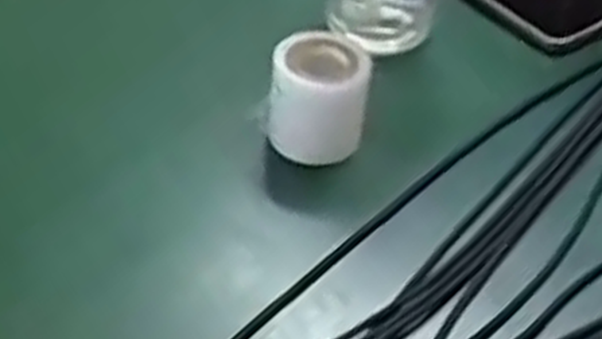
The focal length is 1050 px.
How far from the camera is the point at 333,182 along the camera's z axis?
22.33 inches

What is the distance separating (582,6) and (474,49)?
0.113m

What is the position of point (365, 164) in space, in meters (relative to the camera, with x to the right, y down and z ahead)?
(0.034, -0.002, 0.567)

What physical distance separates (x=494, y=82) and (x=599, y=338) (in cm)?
21.3

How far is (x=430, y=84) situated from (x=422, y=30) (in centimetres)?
3.4

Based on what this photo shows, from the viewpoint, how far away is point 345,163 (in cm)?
56.4

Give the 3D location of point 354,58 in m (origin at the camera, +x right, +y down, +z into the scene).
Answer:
(0.028, -0.058, 0.554)

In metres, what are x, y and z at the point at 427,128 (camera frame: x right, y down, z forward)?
(0.081, -0.026, 0.678)

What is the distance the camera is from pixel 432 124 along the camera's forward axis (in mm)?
676

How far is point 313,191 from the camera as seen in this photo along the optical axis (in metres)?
0.568

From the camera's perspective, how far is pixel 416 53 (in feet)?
2.206

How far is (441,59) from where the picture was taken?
66.7cm

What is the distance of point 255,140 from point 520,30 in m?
0.196

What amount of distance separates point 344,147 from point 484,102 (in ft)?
0.465

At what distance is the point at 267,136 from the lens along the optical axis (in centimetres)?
56.9

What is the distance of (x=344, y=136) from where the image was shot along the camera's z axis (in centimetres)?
55.6

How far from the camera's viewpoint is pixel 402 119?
679mm

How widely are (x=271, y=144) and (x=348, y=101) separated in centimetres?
5.1
